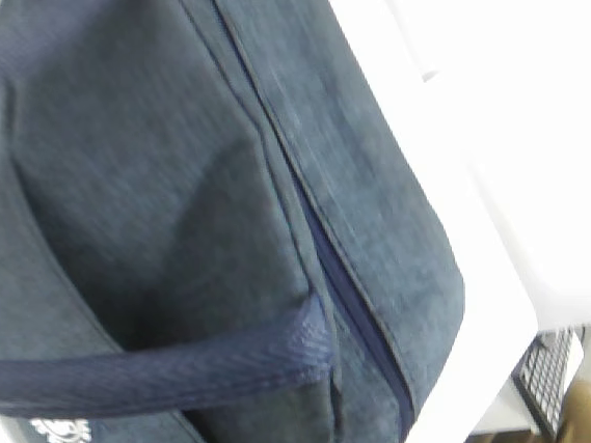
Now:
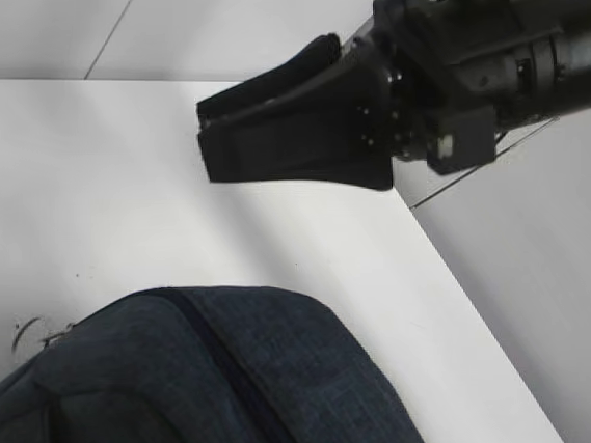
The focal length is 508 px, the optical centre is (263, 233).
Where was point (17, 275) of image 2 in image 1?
out of view
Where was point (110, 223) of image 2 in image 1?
out of view
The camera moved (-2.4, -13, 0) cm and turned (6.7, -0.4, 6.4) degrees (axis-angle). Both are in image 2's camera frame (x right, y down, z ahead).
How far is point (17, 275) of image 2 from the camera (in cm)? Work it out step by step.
In image 1: out of view, so can't triangulate
Depth: about 34.2 cm
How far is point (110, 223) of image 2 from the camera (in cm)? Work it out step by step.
In image 1: out of view, so can't triangulate
Depth: about 39.6 cm
